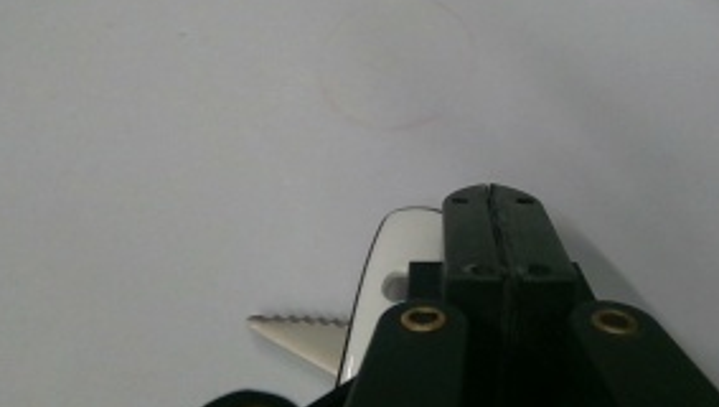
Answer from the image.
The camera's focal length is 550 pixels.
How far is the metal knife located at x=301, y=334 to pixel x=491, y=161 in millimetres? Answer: The actual distance between the metal knife located at x=301, y=334 and pixel x=491, y=161 is close to 55 millimeters.
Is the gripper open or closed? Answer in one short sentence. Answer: The gripper is closed.
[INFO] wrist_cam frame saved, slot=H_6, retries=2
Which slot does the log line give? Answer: Slot H_6
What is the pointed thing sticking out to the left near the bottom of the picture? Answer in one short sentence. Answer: It is a pointed metal blade with a toothed edge.
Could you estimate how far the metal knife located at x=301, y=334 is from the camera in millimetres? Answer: From the viewpoint of this photo, the metal knife located at x=301, y=334 is 116 millimeters away.
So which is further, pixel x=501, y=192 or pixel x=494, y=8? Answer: Of pixel x=501, y=192 and pixel x=494, y=8, the more distant from the viewpoint is pixel x=494, y=8.
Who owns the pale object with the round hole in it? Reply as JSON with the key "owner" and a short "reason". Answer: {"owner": null, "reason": "The photo doesn't show who owns it, so I can't tell."}
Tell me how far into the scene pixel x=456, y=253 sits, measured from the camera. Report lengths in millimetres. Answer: Pixel x=456, y=253 sits 77 millimeters from the camera.
